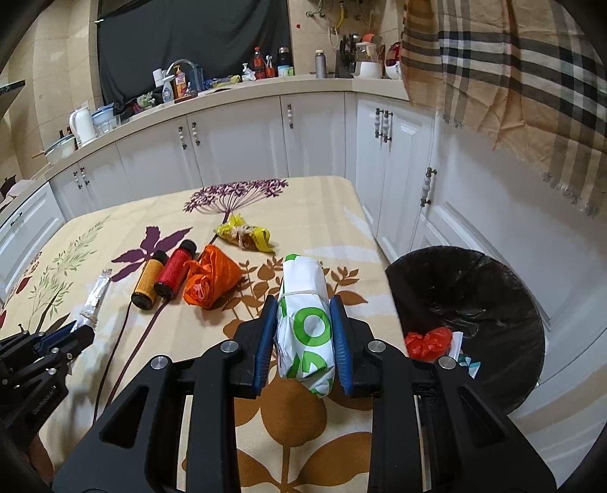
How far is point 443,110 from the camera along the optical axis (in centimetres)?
36.3

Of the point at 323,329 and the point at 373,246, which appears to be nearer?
the point at 323,329

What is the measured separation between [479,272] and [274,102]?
97.7cm

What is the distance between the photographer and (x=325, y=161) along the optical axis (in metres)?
1.104

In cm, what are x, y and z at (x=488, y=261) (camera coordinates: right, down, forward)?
(29.3, 2.7, 28.8)

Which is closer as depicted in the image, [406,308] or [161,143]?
[406,308]

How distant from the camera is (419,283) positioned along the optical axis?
33.9 centimetres

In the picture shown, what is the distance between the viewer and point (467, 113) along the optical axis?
0.969 ft

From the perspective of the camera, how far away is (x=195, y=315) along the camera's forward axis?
17.9cm

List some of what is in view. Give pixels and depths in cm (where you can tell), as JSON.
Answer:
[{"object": "yellow wrapper", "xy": [245, 237], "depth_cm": 23.6}, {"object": "black bin", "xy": [470, 303], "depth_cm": 32.3}, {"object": "orange bag", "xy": [211, 279], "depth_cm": 17.2}, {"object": "plaid cloth", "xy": [505, 68]}]

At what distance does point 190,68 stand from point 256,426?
173.0 cm

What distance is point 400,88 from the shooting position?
0.524 meters

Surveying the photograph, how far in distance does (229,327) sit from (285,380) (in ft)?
0.208

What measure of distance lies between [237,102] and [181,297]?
0.953 meters

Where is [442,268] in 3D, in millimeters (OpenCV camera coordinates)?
(222, 39, 331)

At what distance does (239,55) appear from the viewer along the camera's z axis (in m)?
1.114

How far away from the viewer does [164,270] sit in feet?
0.646

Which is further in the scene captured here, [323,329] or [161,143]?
[161,143]
